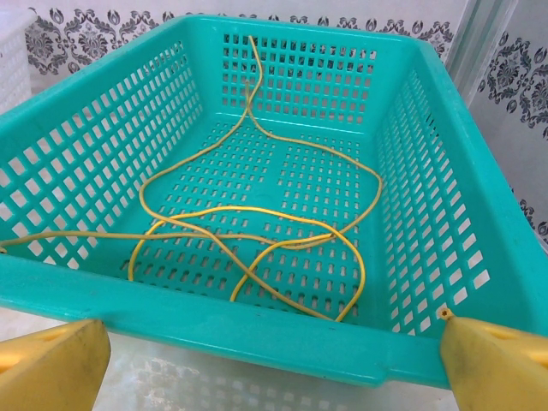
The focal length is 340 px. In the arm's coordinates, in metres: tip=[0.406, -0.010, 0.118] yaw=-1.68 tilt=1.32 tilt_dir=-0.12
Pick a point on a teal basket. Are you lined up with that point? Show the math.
Teal basket: pixel (446, 240)
Where the gripper would land if lowered straight down: (275, 352)
Gap right in the picture: about 0.088 m
Gap up in the picture: about 0.069 m
Picture right, in the arm's axes = (cos(yaw), sin(yaw)) = (cos(-1.68), sin(-1.68)) = (-0.109, -0.994)
Picture up, in the arm's axes = (-sin(yaw), cos(yaw)) = (0.994, -0.109)
Move = gap right * picture right + gap up * picture up = 0.088 * (-0.109, -0.994) + 0.069 * (0.994, -0.109) = (0.059, -0.095) m
Target = tip + move = (0.406, -0.010) + (0.059, -0.095) = (0.465, -0.105) m
Length of the move = sqrt(0.059^2 + (-0.095)^2) = 0.112 m
Lined up (within 0.02 m)? 0.112 >= 0.02, so no
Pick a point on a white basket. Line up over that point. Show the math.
White basket: pixel (15, 20)
Where the gripper would land if lowered straight down: (275, 352)
Gap right in the picture: about -0.245 m
Gap up in the picture: about 0.312 m
Picture right, in the arm's axes = (cos(yaw), sin(yaw)) = (cos(-1.68), sin(-1.68)) = (-0.109, -0.994)
Picture up, in the arm's axes = (-sin(yaw), cos(yaw)) = (0.994, -0.109)
Move = gap right * picture right + gap up * picture up = -0.245 * (-0.109, -0.994) + 0.312 * (0.994, -0.109) = (0.337, 0.210) m
Target = tip + move = (0.406, -0.010) + (0.337, 0.210) = (0.743, 0.200) m
Length of the move = sqrt(0.337^2 + 0.210^2) = 0.397 m
Already lined up (within 0.02 m)? 0.397 >= 0.02, so no
